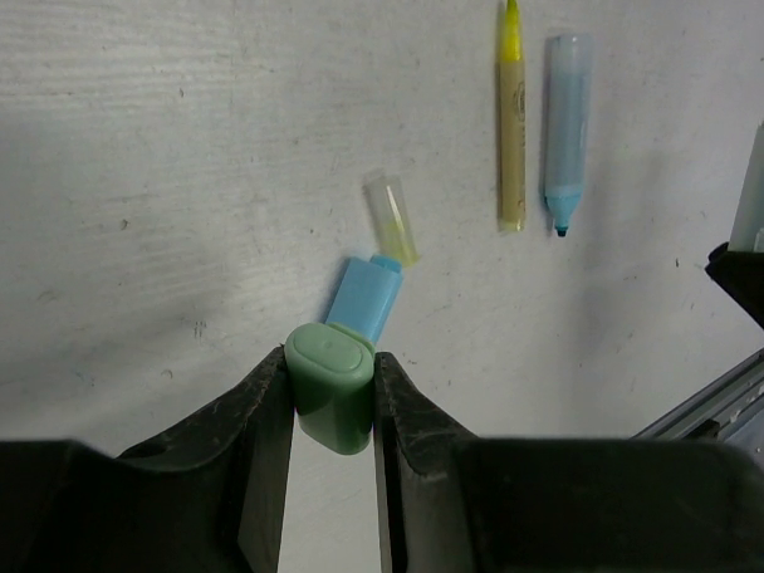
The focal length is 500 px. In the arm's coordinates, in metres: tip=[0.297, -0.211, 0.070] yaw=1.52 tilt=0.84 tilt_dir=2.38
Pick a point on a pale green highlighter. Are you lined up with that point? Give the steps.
Pale green highlighter: at (329, 357)
Spot straight below the gripper: (255, 316)
Offset right in the image ≈ -0.011 m (measured parallel to the ground, though from here the point appears right of the landing spot)
Offset up in the image ≈ 0.009 m (measured parallel to the ground, though from here the point appears below the landing spot)
Image right, in the arm's axes = (cos(yaw), sin(yaw)) = (cos(1.52), sin(1.52)) = (0.051, 0.999)
Image up, in the arm's axes = (-sin(yaw), cos(yaw)) = (-0.999, 0.051)
Move = offset right * image right + offset up * image up = -0.011 * (0.051, 0.999) + 0.009 * (-0.999, 0.051) = (-0.010, -0.011) m
New position = tip + move = (0.297, -0.211) + (-0.010, -0.011) = (0.287, -0.222) m
Length of the move = sqrt((-0.010)^2 + (-0.011)^2) = 0.015 m
Lined up (within 0.02 m)? 0.015 < 0.02, so yes
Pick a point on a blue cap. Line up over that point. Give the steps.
Blue cap: at (371, 283)
Spot straight below the gripper: (255, 316)
Offset right in the image ≈ 0.043 m
Offset up in the image ≈ 0.010 m
Image right, in the arm's axes = (cos(yaw), sin(yaw)) = (cos(1.52), sin(1.52)) = (0.051, 0.999)
Image up, in the arm's axes = (-sin(yaw), cos(yaw)) = (-0.999, 0.051)
Move = offset right * image right + offset up * image up = 0.043 * (0.051, 0.999) + 0.010 * (-0.999, 0.051) = (-0.008, 0.043) m
New position = tip + move = (0.297, -0.211) + (-0.008, 0.043) = (0.289, -0.168) m
Length of the move = sqrt((-0.008)^2 + 0.043^2) = 0.044 m
Lined up before the move (within 0.02 m)? 0.044 >= 0.02, so no
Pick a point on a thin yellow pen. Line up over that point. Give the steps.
Thin yellow pen: at (510, 49)
Spot straight below the gripper: (255, 316)
Offset right in the image ≈ 0.124 m
Offset up in the image ≈ 0.107 m
Image right, in the arm's axes = (cos(yaw), sin(yaw)) = (cos(1.52), sin(1.52)) = (0.051, 0.999)
Image up, in the arm's axes = (-sin(yaw), cos(yaw)) = (-0.999, 0.051)
Move = offset right * image right + offset up * image up = 0.124 * (0.051, 0.999) + 0.107 * (-0.999, 0.051) = (-0.101, 0.129) m
New position = tip + move = (0.297, -0.211) + (-0.101, 0.129) = (0.196, -0.082) m
Length of the move = sqrt((-0.101)^2 + 0.129^2) = 0.164 m
Lined up before the move (within 0.02 m)? 0.164 >= 0.02, so no
